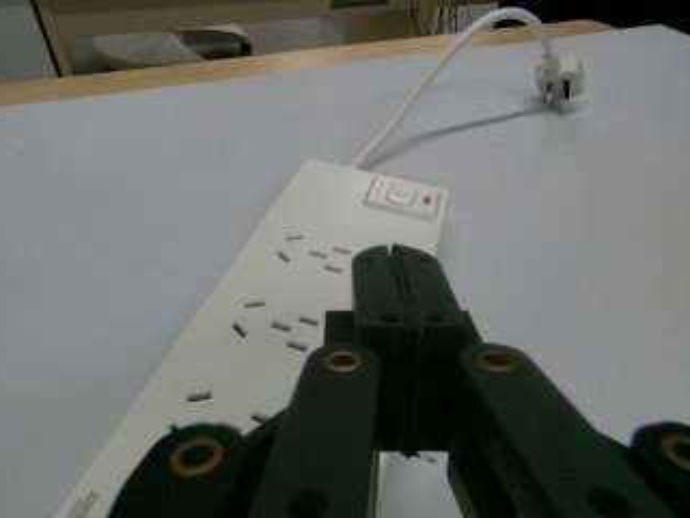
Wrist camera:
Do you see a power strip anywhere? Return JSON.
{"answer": true}
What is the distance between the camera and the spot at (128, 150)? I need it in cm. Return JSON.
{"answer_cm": 30.9}
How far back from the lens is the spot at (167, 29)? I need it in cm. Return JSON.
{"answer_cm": 129.4}
